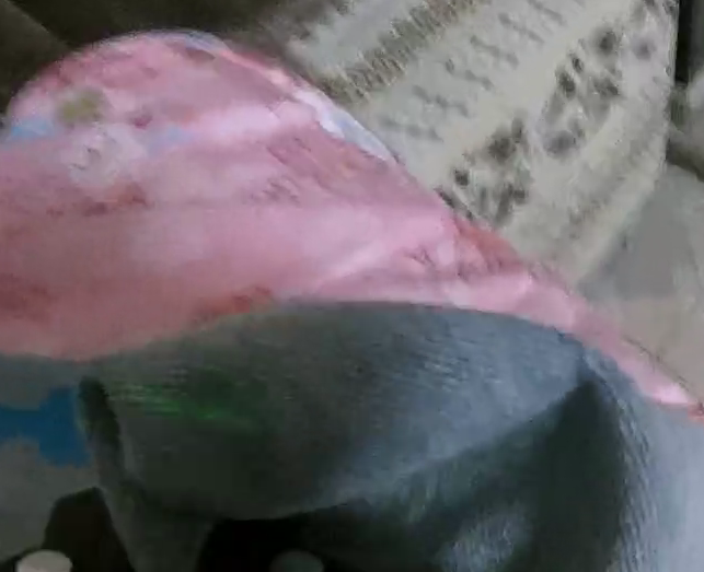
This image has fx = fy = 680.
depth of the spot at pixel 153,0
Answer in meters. 0.305 meters
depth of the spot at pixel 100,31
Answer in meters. 0.311 meters
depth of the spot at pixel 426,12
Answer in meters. 0.440 meters
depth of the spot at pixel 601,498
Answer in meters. 0.103 meters
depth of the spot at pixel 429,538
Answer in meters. 0.103 meters
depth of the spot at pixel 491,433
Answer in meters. 0.106 meters
